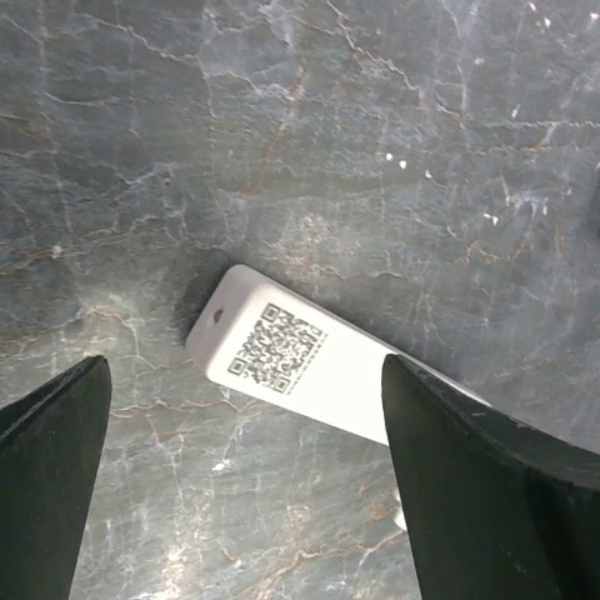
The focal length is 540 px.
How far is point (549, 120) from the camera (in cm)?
21.8
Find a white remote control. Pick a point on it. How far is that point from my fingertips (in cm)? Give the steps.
Where the fingertips would meet: at (243, 369), depth ≈ 14.9 cm
White remote control: at (270, 344), depth ≈ 16.9 cm
Forward = object depth − fingertip depth = 16.9 − 14.9 = 2.0 cm
Right of the fingertips ≈ 0.8 cm
Down from the fingertips ≈ -0.5 cm
Straight-line distance = √(forward² + right² + down²) = √(2.0² + 0.8² + (-0.5)²) = 2.2 cm
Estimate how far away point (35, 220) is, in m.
0.14
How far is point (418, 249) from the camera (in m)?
0.21
